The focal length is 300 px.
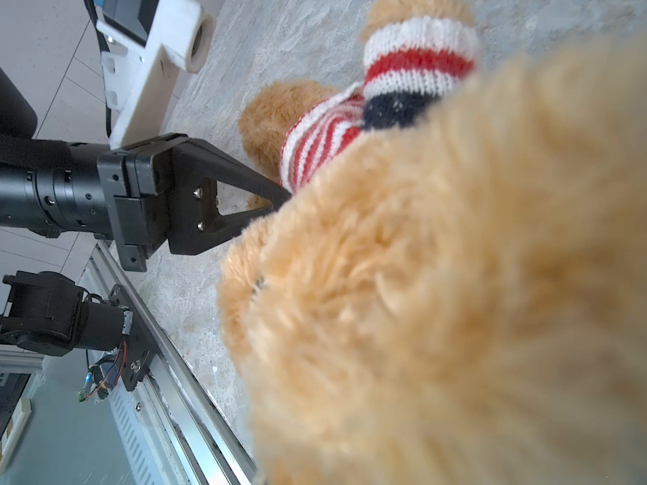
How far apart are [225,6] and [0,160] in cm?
62.4

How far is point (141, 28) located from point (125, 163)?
0.208 feet

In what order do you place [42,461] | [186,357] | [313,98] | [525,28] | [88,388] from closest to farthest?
[313,98] → [525,28] → [186,357] → [88,388] → [42,461]

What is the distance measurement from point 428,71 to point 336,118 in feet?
0.16

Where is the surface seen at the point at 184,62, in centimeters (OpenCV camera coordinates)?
(-7.5, -8.9, 16.0)

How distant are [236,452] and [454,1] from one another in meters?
0.33

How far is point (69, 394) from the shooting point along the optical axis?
1.570ft

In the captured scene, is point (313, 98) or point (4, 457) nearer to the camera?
point (313, 98)

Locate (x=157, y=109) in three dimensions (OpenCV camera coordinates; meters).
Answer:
(-0.100, -0.073, 0.176)

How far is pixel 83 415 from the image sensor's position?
0.43 meters

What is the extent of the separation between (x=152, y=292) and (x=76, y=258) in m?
0.35

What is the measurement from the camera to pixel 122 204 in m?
0.16

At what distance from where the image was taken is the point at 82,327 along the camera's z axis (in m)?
0.37

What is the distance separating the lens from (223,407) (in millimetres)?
285

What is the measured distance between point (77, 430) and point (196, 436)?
0.31 m

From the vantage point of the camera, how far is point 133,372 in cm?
37.5

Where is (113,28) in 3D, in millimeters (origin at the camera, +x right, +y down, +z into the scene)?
(-107, -101, 151)

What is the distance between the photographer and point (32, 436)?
0.51 meters

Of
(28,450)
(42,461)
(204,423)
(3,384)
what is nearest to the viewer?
(204,423)

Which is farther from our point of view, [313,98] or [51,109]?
[51,109]

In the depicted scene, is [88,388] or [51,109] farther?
[51,109]

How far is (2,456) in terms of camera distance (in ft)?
1.76

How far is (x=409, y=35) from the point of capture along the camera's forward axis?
139mm
